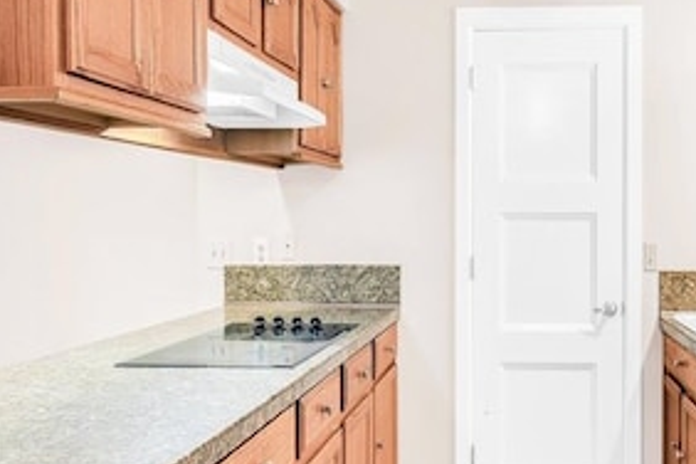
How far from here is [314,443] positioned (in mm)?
1857

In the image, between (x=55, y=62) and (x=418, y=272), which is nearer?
(x=55, y=62)

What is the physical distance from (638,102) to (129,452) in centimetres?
227

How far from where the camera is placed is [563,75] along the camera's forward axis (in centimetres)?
268

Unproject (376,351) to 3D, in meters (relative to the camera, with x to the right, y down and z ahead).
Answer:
(0.13, 0.45, 2.55)

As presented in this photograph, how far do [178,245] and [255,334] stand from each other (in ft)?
2.94

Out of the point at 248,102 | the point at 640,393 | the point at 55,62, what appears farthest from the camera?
the point at 640,393

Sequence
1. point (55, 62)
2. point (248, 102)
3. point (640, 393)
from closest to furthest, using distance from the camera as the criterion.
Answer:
point (55, 62), point (248, 102), point (640, 393)

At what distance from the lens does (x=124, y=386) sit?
1673 millimetres

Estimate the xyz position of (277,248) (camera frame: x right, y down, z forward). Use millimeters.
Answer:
(-272, 67, 3040)

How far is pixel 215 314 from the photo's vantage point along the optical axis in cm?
292

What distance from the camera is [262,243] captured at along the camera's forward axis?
304 centimetres

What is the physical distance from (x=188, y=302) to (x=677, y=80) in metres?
2.27

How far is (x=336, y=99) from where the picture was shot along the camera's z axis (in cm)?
290

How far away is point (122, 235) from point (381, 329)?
147 centimetres

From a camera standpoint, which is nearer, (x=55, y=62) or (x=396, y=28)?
(x=55, y=62)

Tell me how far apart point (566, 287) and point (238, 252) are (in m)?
1.43

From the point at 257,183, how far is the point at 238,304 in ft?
1.75

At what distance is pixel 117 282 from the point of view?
348 centimetres

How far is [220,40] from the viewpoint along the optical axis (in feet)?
6.14

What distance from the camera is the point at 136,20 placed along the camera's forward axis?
59.3 inches

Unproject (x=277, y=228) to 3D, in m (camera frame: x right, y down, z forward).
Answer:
(-0.27, -0.02, 3.04)

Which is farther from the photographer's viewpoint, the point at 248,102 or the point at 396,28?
the point at 396,28
